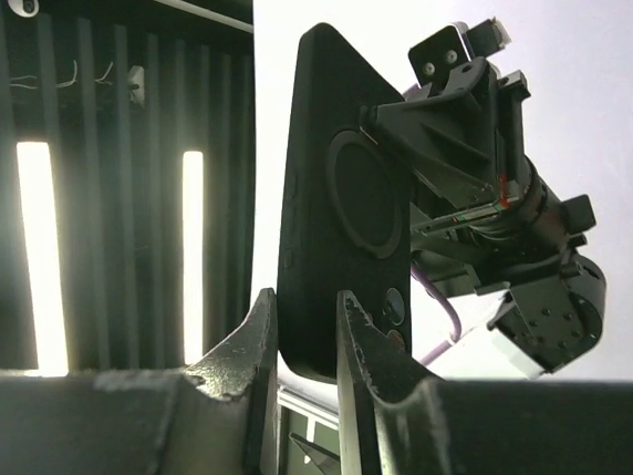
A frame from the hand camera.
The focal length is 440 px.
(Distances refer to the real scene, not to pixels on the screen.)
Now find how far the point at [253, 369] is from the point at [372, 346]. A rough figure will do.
Approximately 1 in
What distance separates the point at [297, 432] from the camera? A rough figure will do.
Approximately 39 in
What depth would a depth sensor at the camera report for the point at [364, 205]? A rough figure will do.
Approximately 7 in
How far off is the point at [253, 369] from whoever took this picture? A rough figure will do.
Approximately 3 in
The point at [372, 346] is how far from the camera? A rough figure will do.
Approximately 4 in
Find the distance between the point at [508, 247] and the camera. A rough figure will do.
Approximately 12 in
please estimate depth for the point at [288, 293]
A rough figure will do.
Approximately 6 in
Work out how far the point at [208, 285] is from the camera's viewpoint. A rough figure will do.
Approximately 101 in
